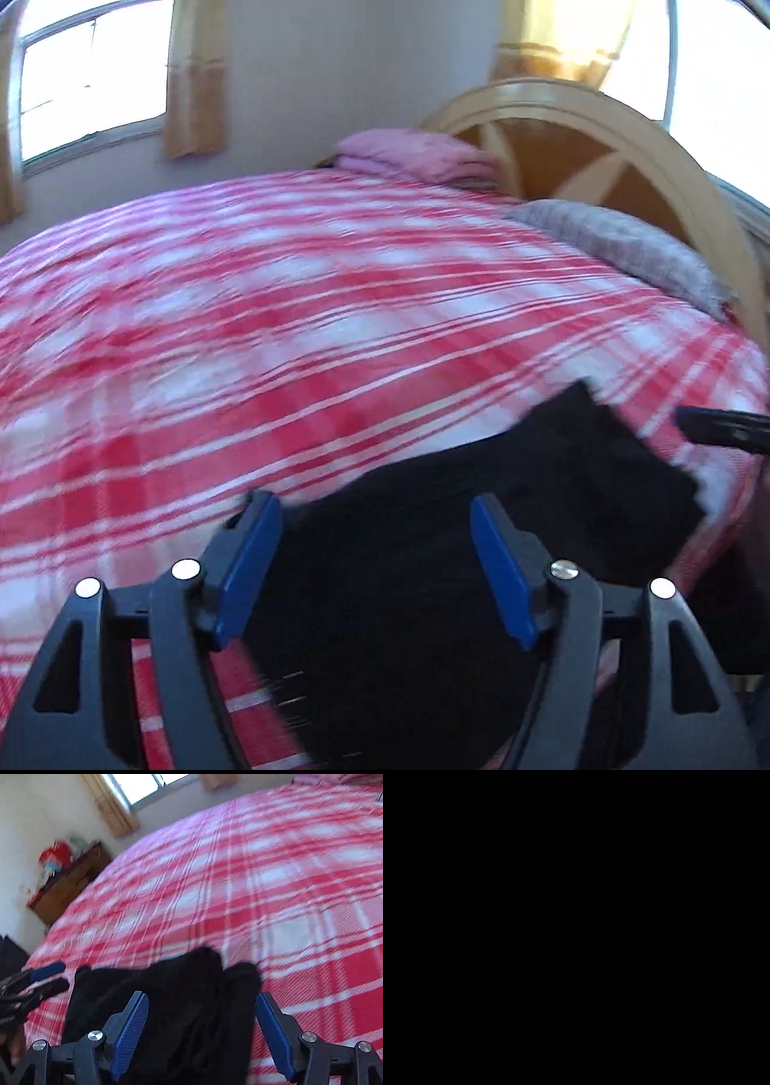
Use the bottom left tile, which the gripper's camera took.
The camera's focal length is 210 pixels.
Say the depth of the wooden cabinet seen at <71, 884>. Give it in centimeters. Return JSON.
Answer:
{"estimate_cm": 197.3}
What distance is the red plaid cover seen at <316, 897> from the camera at in centimeters? Return JSON.
Answer:
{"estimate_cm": 21.5}
Would you say the point at <251, 868> is behind the point at <53, 839>, depth-wise, from the camera's view? Return JSON.
Answer:
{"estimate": false}
Straight-line distance, the red plaid cover seen at <316, 897> to the wooden cabinet seen at <71, 884> in centimeters? Return JSON.
Answer:
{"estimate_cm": 235.2}
